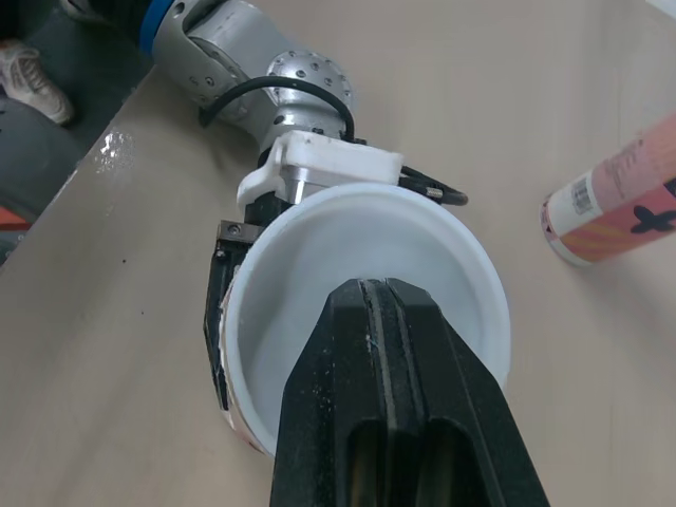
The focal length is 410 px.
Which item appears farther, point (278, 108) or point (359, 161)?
point (278, 108)

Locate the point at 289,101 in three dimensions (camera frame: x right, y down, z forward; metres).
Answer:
(-0.028, -0.085, 0.228)

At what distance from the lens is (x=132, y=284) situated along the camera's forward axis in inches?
8.78

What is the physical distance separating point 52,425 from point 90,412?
0.051 feet

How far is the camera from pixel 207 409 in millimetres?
212

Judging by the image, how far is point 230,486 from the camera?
0.667 ft

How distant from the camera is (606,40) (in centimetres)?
44.6

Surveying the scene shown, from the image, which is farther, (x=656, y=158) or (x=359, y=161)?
(x=656, y=158)

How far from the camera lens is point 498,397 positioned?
0.064 metres

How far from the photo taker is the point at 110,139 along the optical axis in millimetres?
250

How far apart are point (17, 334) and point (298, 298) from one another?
180mm

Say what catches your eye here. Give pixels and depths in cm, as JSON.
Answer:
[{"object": "white lid", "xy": [317, 286], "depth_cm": 10.2}]

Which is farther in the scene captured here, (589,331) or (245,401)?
(589,331)

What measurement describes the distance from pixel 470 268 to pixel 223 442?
17.0 cm

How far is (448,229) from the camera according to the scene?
9.6 centimetres

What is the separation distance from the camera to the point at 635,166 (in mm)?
256

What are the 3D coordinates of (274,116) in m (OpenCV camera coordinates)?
(-0.037, -0.078, 0.231)
